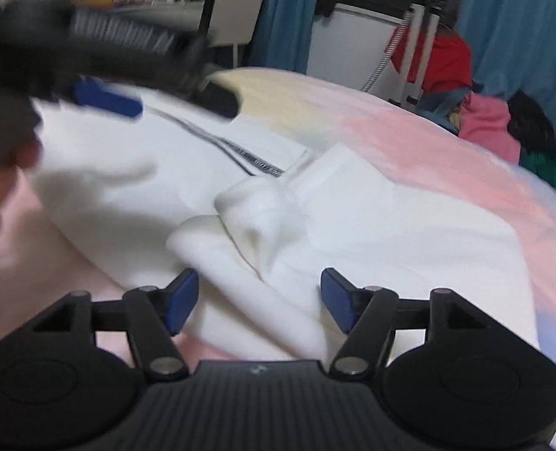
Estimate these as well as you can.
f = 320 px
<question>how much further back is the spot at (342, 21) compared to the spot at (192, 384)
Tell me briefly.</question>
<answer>The spot at (342, 21) sits 1.40 meters further back.</answer>
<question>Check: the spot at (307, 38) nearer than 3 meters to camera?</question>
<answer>yes</answer>
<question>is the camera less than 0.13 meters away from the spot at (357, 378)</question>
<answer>yes</answer>
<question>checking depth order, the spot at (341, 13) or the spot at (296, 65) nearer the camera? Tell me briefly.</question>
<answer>The spot at (341, 13) is in front.</answer>
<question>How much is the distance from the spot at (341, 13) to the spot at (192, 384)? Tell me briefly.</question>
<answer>Looks like 1.85 meters.</answer>
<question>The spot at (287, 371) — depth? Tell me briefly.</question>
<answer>Depth: 0.06 meters.</answer>
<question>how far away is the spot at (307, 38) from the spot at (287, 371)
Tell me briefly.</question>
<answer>Around 1.86 meters, point to point.</answer>
